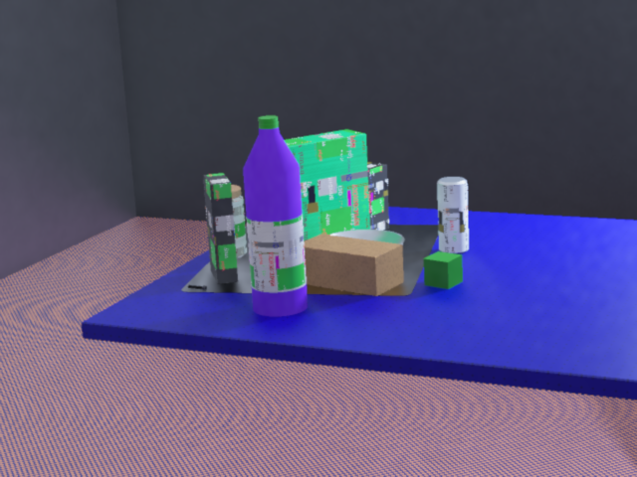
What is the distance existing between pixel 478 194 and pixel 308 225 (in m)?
3.45

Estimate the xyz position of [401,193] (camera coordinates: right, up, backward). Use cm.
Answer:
(38.2, 20.8, -582.1)

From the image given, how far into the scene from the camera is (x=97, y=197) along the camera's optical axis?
613.9 cm

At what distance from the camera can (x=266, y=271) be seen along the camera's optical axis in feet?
6.52

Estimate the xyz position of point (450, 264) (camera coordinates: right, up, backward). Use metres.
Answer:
(0.217, -0.043, -2.084)

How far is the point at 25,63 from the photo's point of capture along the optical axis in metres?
5.57

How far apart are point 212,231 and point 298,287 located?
0.24 meters

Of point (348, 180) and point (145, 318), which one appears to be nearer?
point (145, 318)

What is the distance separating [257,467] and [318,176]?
151.2 centimetres

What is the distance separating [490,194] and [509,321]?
148.20 inches

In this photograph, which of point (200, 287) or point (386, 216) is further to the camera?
point (386, 216)

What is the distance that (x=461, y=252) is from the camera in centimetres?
227.8

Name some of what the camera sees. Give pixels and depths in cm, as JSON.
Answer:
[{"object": "box", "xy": [352, 264], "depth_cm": 208.2}, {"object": "can", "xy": [453, 215], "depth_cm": 225.5}]

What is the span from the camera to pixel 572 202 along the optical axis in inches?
216.36

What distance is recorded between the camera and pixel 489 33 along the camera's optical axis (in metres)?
5.45

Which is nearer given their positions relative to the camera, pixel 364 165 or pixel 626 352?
pixel 626 352

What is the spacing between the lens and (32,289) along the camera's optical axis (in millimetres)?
5346

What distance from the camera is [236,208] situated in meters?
2.30
